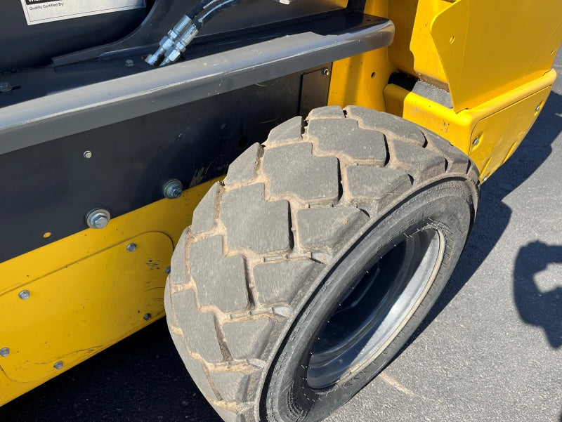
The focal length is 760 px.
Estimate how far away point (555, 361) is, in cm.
182.4
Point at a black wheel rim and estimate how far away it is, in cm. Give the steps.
Pixel: (374, 309)
Opposite edges: (310, 387), (437, 232)
Size in the image = sqrt((437 - 310)^2 + (387 - 232)^2) = 200 px
Actual size: about 44.6 cm
Depth = focal length * actual size / size in the image = 760 * 44.6 / 200 = 169.5 cm
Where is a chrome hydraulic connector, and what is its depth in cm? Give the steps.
Pixel: (168, 41)
Opposite edges: (150, 64), (188, 17)
Size in the image = sqrt((188 - 150)^2 + (64 - 17)^2) = 60 px
Actual size: about 10.2 cm
Depth = focal length * actual size / size in the image = 760 * 10.2 / 60 = 129.2 cm
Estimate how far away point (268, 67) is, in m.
1.32
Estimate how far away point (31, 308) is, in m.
1.36
